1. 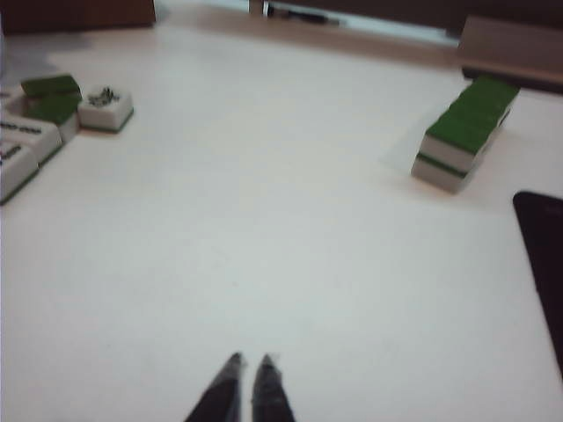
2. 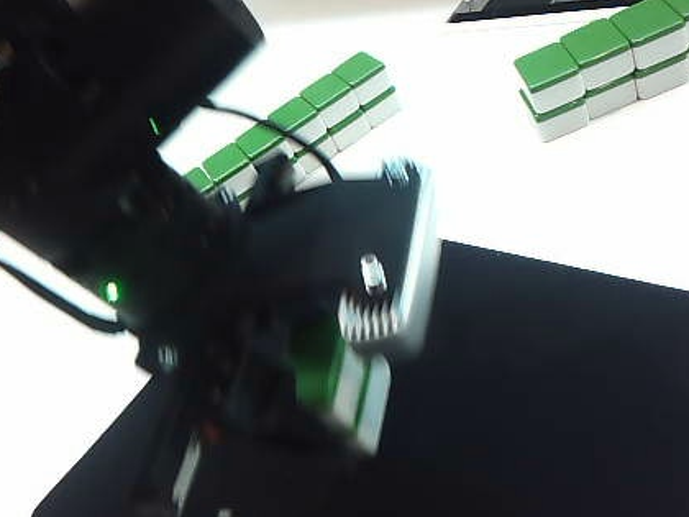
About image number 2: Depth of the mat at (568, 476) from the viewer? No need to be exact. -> 34 cm
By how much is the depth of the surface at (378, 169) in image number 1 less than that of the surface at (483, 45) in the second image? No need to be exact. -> 28 cm
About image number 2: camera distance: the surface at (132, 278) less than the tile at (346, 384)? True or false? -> True
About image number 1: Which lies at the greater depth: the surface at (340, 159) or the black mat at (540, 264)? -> The surface at (340, 159)
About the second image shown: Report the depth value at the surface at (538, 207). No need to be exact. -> 47 cm
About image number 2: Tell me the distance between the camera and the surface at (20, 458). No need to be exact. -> 50 cm
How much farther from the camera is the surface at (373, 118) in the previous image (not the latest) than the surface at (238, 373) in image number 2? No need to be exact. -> 16 cm
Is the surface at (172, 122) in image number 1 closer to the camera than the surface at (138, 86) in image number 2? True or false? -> False
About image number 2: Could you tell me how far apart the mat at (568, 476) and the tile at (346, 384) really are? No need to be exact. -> 11 cm
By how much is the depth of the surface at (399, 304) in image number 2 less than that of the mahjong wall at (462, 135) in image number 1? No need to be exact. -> 10 cm
